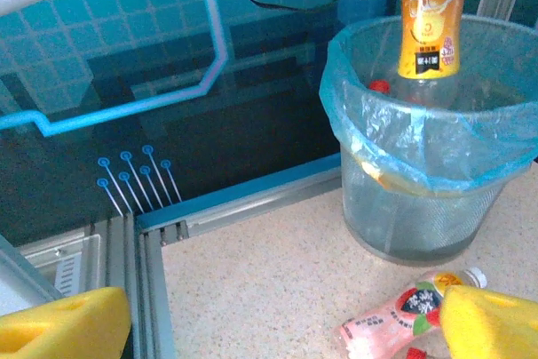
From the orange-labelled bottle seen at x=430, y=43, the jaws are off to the left as seen in the photo.
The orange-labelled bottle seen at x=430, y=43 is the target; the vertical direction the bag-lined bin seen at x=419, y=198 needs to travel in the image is up.
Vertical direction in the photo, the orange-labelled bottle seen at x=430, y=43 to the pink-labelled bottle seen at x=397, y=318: down.
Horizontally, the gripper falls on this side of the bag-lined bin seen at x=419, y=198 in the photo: left
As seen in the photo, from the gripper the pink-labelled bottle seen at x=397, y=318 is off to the right.
